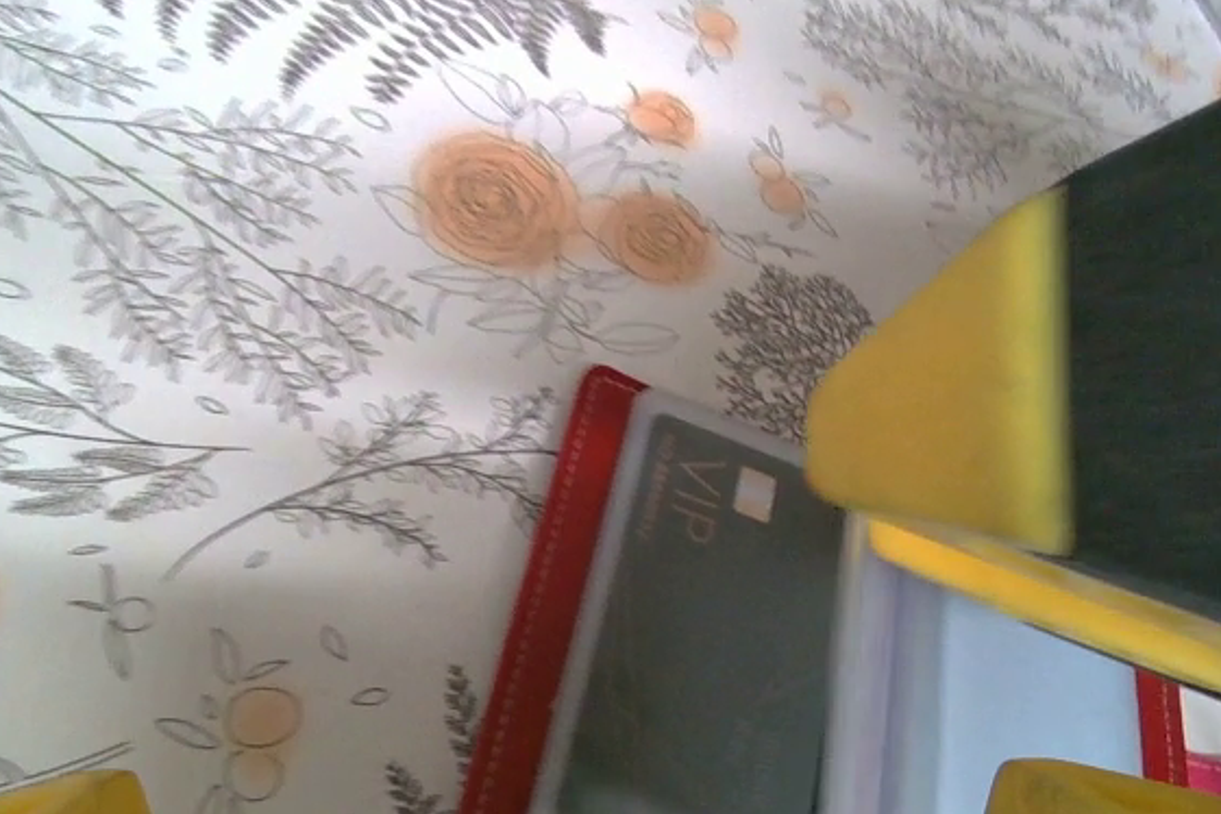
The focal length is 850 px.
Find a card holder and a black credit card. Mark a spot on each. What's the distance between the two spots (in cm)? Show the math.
Card holder: at (495, 812), depth ~ 15.4 cm
Black credit card: at (693, 762), depth ~ 16.8 cm
Offset in the image plane ~ 3.9 cm
Depth offset = 16.8 - 15.4 = 1.4 cm
Distance = sqrt(offset in the image plane**2 + depth offset**2) = sqrt(3.9**2 + 1.4**2) = 4.1 cm
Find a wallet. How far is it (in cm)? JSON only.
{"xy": [747, 732], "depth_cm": 17.4}
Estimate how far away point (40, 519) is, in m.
0.156
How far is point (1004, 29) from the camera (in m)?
0.281
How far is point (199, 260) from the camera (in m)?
0.182
